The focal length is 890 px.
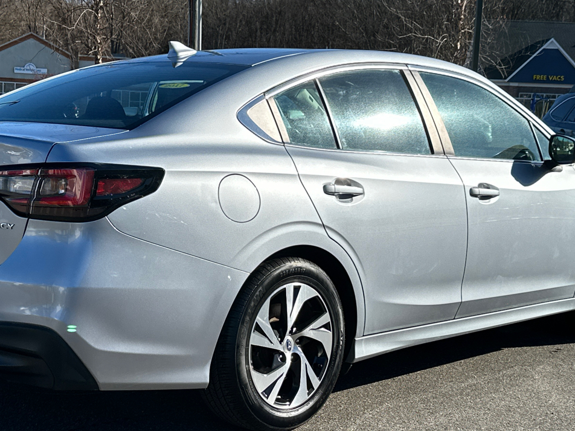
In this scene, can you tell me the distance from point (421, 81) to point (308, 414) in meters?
1.81

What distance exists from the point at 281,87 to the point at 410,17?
55.1 meters

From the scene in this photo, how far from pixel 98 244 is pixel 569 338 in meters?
3.69

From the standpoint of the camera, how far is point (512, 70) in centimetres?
5706

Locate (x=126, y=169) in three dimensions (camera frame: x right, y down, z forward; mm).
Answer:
(-579, -164, 3183)

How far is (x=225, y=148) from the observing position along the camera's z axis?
3545mm

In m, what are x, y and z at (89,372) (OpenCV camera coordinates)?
(-0.71, 0.56, 3.15)

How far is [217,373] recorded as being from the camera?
11.5 feet

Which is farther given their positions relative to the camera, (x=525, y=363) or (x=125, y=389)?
(x=525, y=363)

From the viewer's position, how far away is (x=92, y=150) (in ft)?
10.3

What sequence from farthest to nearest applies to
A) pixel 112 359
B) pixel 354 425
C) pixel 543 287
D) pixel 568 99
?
pixel 568 99, pixel 543 287, pixel 354 425, pixel 112 359

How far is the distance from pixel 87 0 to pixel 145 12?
5213 millimetres

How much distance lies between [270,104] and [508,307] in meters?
1.88

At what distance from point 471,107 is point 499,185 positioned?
0.46 m

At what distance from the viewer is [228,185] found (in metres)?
3.46

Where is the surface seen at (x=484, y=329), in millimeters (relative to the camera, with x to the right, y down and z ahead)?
(1143, 666, 5262)

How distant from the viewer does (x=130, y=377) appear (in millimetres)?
3261

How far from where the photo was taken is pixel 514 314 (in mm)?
4929

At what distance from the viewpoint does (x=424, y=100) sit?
15.0ft

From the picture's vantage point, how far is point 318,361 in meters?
3.88

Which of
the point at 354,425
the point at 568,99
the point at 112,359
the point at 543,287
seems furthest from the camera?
the point at 568,99

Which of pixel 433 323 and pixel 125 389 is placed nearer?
pixel 125 389
